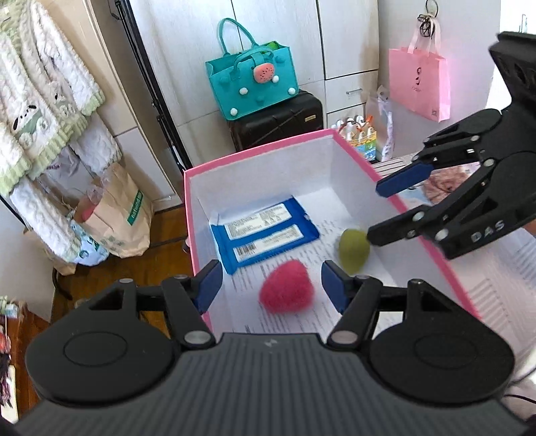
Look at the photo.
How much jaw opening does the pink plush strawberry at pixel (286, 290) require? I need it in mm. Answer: It's about 62 mm across.
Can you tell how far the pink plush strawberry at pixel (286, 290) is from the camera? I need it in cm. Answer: The pink plush strawberry at pixel (286, 290) sits about 25.7 cm away.
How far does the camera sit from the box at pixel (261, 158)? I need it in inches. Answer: Looks like 12.4 in.
